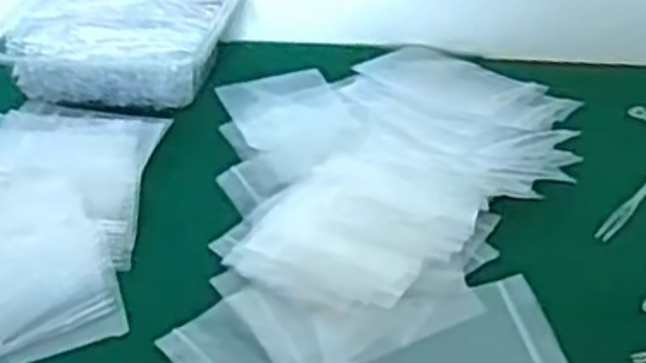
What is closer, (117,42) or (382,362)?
(382,362)

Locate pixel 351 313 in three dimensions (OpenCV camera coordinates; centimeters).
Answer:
(1.6, 7.3, 53.2)

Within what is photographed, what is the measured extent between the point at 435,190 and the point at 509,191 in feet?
0.163

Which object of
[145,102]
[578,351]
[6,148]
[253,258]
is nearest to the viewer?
[578,351]

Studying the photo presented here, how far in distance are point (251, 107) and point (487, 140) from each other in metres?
0.174

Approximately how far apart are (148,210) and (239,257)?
0.079 metres

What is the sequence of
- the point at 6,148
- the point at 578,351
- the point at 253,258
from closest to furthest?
1. the point at 578,351
2. the point at 253,258
3. the point at 6,148

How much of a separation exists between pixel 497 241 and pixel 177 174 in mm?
211

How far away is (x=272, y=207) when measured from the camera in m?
0.591

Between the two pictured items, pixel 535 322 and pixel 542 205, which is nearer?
pixel 535 322

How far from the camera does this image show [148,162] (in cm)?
64.0

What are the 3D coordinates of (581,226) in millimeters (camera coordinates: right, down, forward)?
(155, 27, 582)

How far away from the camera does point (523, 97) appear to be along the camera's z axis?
2.225 ft

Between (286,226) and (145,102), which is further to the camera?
(145,102)

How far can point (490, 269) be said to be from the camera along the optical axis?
55.8cm

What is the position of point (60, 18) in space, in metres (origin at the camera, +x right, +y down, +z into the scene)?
(-0.195, -0.122, 0.719)

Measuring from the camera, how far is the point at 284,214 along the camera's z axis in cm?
57.9

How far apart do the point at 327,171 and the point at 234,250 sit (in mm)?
87

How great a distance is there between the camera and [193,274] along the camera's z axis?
1.869 ft

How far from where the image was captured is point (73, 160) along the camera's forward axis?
629mm

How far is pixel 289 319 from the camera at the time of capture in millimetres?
531

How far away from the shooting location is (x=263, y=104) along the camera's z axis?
698 millimetres

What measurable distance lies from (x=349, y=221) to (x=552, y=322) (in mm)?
126
